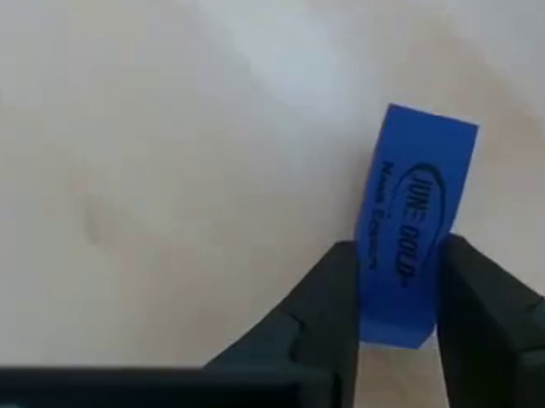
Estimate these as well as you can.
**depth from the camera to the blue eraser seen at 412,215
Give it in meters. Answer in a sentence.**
The camera is separated from the blue eraser seen at 412,215 by 0.105 meters.

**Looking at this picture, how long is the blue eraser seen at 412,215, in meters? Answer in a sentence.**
End to end, the blue eraser seen at 412,215 spans about 0.047 meters.

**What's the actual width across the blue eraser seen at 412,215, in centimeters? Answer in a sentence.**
The width across the blue eraser seen at 412,215 works out to 1.7 centimeters.

